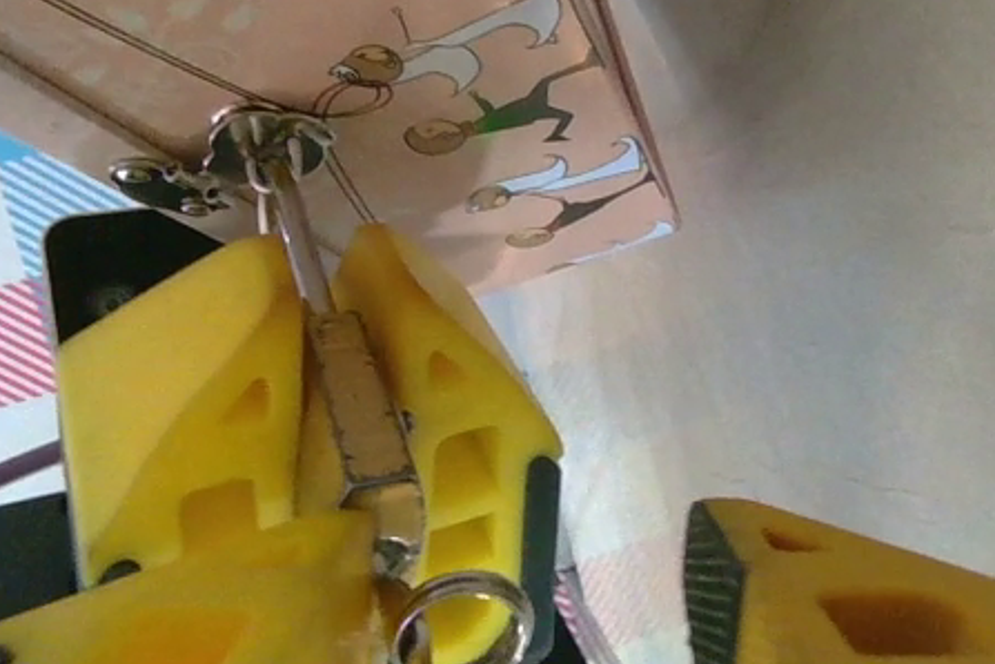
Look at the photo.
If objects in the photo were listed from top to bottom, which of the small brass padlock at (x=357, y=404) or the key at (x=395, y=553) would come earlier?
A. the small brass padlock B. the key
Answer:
A.
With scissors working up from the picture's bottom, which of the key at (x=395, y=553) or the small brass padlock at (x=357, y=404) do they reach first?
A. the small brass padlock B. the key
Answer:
B.
